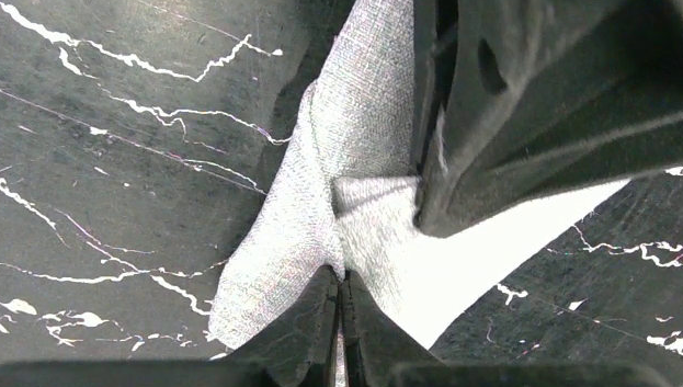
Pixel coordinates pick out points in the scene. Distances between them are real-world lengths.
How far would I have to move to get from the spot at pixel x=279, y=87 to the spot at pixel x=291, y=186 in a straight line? 0.031 m
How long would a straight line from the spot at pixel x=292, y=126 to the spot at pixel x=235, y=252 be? 0.049 m
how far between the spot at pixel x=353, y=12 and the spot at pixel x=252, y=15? 0.029 m
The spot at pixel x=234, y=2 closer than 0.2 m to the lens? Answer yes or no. Yes
